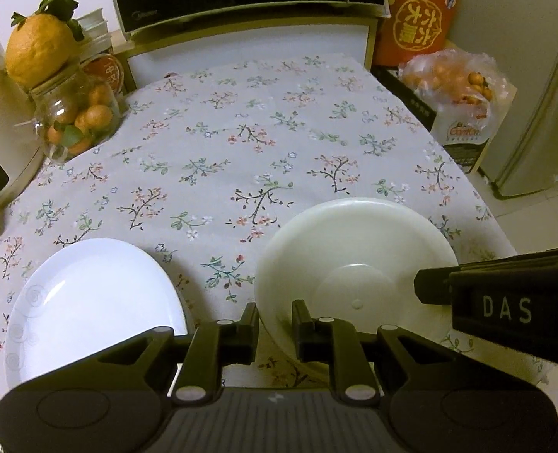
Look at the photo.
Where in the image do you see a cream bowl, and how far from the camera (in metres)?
x=354, y=250, 0.183 metres

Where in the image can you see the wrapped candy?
Not in view

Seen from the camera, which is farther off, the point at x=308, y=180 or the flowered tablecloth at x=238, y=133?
flowered tablecloth at x=238, y=133

